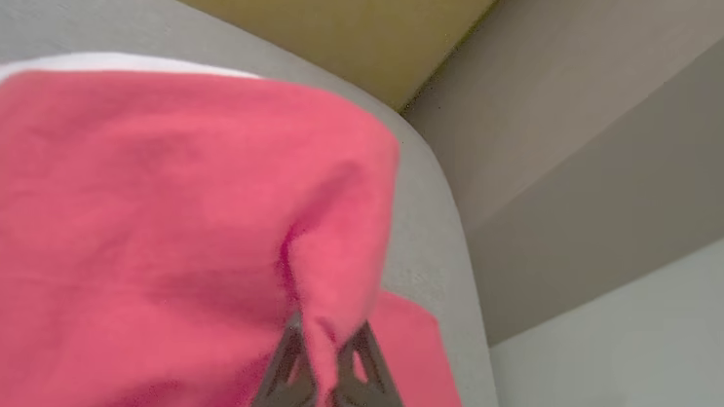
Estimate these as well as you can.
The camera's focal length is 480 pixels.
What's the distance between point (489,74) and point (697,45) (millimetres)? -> Estimated: 175 millimeters.
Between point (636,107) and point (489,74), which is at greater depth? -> point (489,74)
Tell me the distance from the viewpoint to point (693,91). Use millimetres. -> Depth: 339 millimeters.
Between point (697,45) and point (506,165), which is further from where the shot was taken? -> Point (506,165), by depth.
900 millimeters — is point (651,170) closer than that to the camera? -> yes
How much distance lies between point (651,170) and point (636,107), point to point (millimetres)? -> Approximately 59 millimeters.
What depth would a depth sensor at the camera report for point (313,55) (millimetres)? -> That's 477 millimeters.
